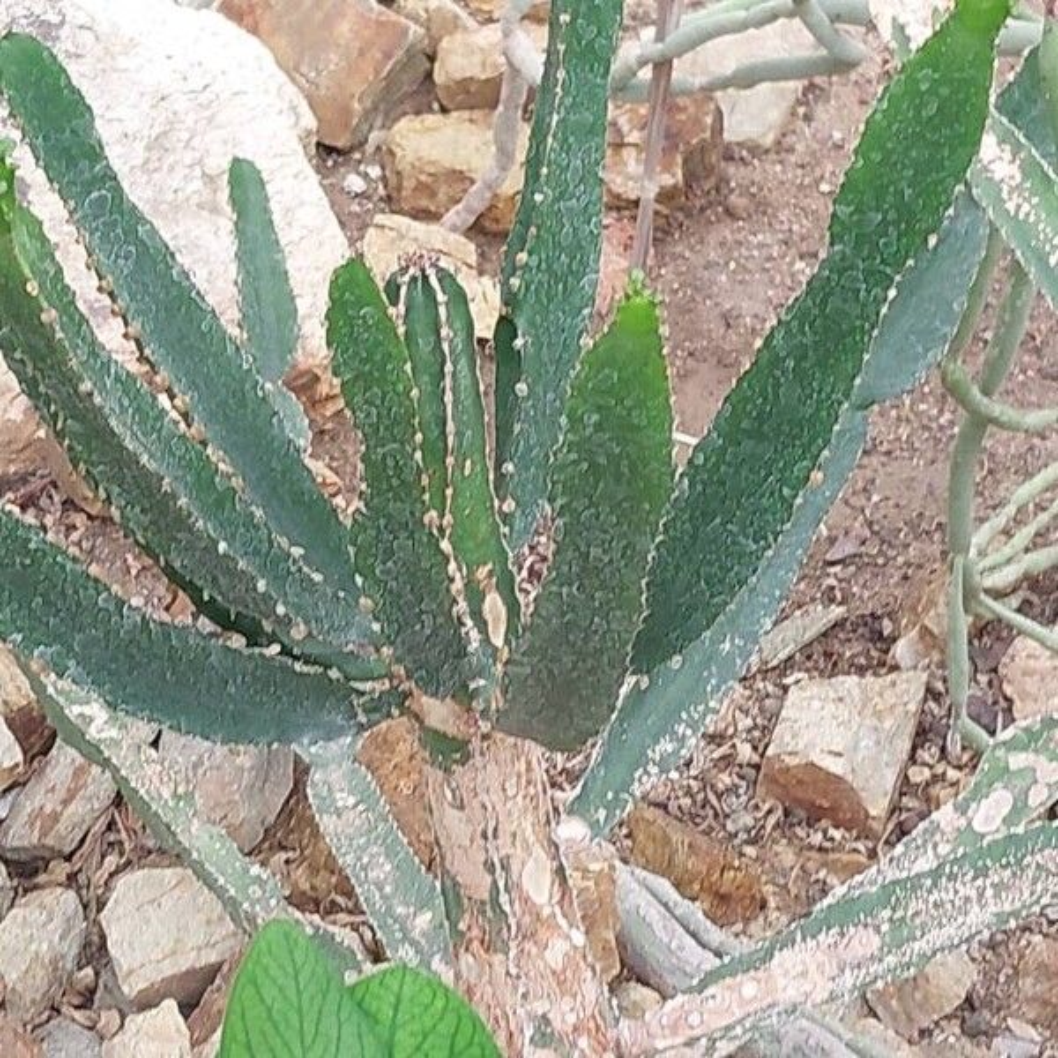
Not the length, the width: how wide is the brown woody stem at (515,903)?
Answer:
The brown woody stem at (515,903) has a width of 5 cm.
depth of the brown woody stem at (515,903)
Answer:
The brown woody stem at (515,903) lies at roughly 121 cm from the camera.
Along the viewing direction, how far away is the branching succulent stem at (967,473)?
Answer:
The camera is separated from the branching succulent stem at (967,473) by 159 cm.
